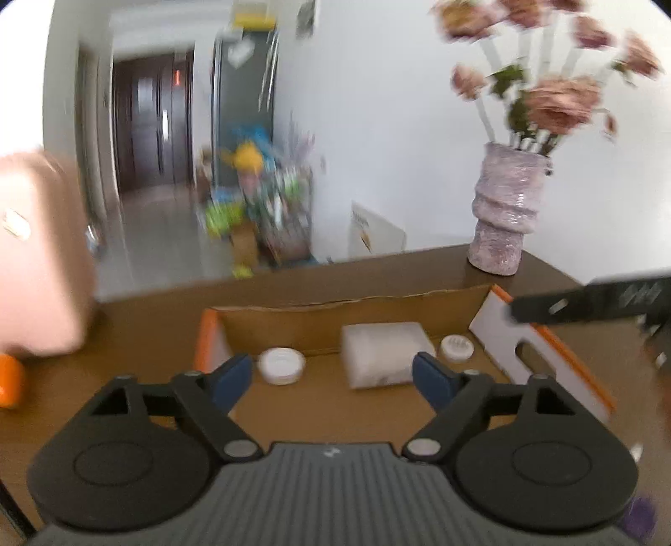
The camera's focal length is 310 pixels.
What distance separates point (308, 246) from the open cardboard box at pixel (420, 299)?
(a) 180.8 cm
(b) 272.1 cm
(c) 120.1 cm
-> a
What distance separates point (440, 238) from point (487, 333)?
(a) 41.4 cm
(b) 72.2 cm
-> b
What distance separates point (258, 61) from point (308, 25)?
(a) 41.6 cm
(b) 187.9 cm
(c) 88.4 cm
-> c
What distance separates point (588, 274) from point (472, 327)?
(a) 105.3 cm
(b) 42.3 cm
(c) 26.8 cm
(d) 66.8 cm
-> b
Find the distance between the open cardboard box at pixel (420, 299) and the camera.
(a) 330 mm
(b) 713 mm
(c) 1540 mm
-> a
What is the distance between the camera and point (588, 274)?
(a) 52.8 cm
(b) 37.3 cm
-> a
